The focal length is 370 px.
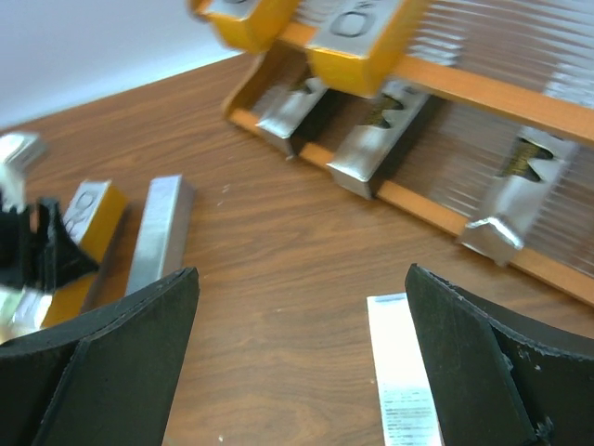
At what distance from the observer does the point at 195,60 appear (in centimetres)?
61.3

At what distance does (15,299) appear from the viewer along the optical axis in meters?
0.387

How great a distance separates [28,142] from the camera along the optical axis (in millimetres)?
349

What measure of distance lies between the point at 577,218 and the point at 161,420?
0.388 m

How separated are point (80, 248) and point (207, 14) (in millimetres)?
295

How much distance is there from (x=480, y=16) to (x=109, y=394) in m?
0.444

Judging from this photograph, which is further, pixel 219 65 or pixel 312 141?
pixel 219 65

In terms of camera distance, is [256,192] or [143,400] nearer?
[143,400]

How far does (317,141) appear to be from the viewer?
453 millimetres

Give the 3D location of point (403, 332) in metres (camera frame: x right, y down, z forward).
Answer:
(0.087, 0.091, 0.319)

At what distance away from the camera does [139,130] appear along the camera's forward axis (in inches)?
22.92

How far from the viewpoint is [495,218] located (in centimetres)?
30.0

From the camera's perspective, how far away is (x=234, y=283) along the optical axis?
0.428 meters

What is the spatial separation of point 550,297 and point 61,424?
378 millimetres

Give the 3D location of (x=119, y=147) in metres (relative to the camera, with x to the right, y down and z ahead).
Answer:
(-0.297, -0.131, 0.581)

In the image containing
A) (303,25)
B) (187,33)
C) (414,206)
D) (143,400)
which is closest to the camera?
(143,400)

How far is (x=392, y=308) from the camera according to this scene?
0.331 meters

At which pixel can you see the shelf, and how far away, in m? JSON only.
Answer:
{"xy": [484, 93], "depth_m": 0.250}
